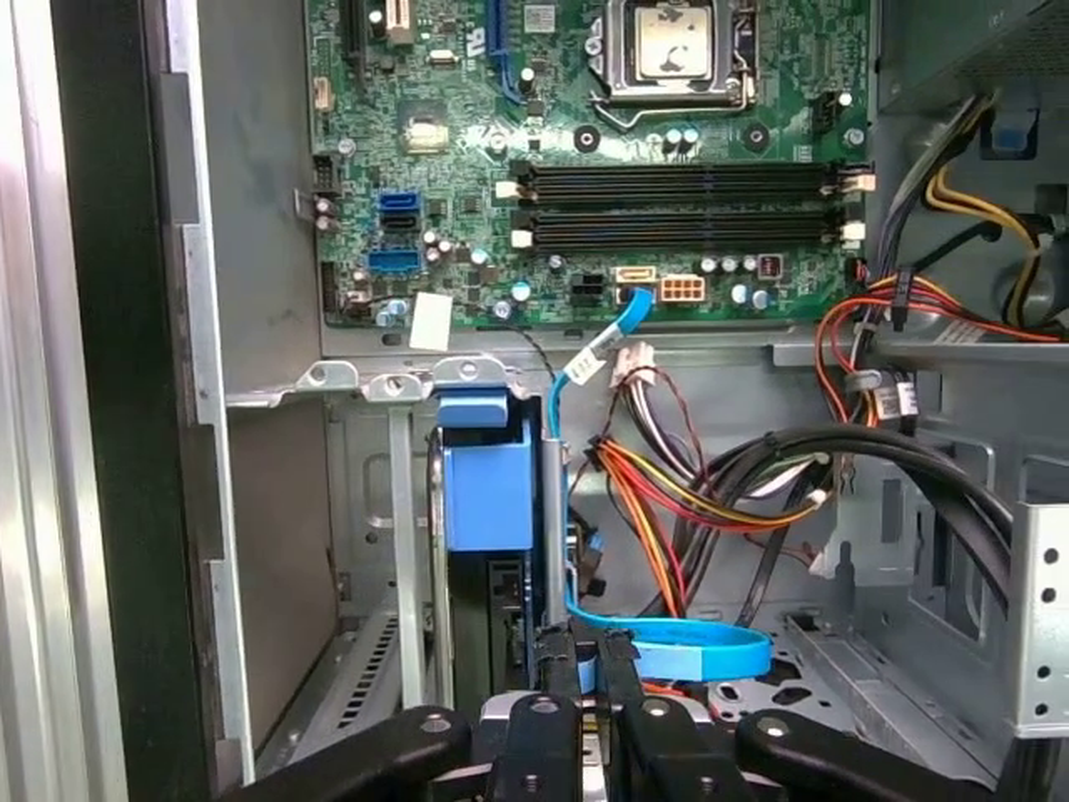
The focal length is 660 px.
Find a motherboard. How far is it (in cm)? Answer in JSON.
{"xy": [528, 159], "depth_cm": 29.4}
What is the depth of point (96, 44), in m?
0.14
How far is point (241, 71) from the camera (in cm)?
23.0
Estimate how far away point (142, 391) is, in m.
0.14
